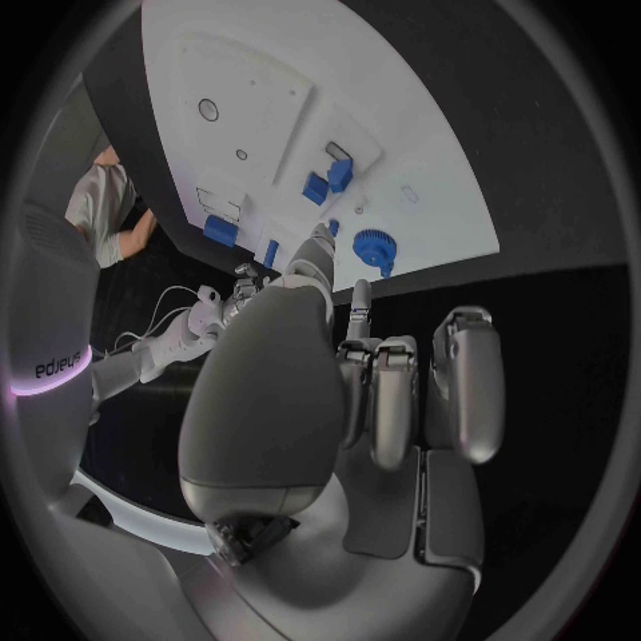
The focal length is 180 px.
- deeper object, point x=413, y=128 vs point x=253, y=262: Point x=253, y=262
- depth reading for point x=341, y=164: 5 in
- Euclidean point x=286, y=198–point x=413, y=128: 6 in
- closer: point x=317, y=146 or point x=274, y=174: Point x=317, y=146
- dist point x=253, y=262 to point x=274, y=174: 12 in
